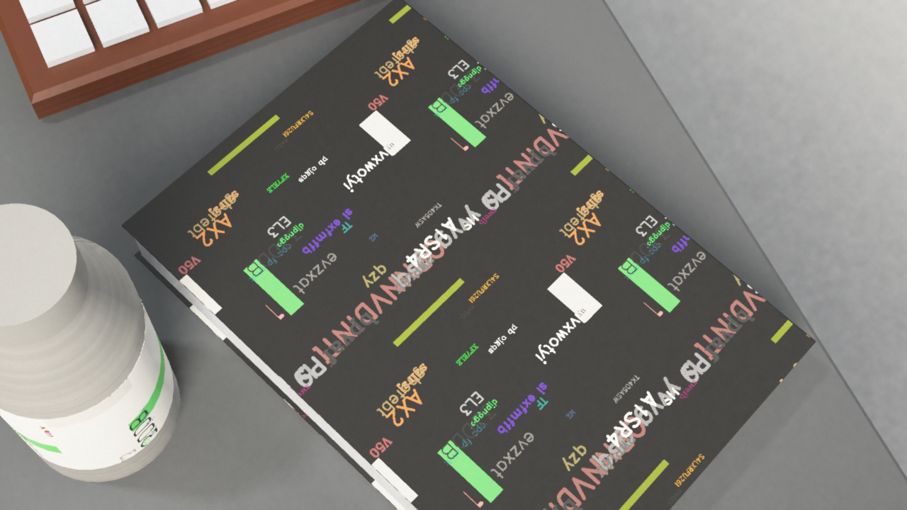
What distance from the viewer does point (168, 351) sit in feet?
1.263

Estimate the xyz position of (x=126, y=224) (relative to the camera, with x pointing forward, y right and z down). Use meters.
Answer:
(0.376, -0.099, -0.009)

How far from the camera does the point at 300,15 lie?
0.431m

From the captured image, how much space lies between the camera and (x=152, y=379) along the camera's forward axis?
334mm

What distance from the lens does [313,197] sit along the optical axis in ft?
1.259

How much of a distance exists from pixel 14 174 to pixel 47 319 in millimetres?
146

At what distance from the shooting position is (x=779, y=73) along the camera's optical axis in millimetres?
838

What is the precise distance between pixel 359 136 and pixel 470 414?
0.319 feet

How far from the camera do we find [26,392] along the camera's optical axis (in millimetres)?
295

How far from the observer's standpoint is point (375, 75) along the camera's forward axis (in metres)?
0.403

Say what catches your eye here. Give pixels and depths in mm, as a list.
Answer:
- bottle [79, 353]: 293 mm

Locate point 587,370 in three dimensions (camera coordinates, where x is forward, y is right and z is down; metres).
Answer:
(0.366, 0.039, 0.034)

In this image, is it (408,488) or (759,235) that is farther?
(759,235)

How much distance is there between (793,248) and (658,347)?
57.8cm

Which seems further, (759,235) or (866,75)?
(759,235)

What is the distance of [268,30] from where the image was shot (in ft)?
1.410

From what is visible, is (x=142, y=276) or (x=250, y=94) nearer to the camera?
(x=142, y=276)

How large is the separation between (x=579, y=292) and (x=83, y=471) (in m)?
0.154
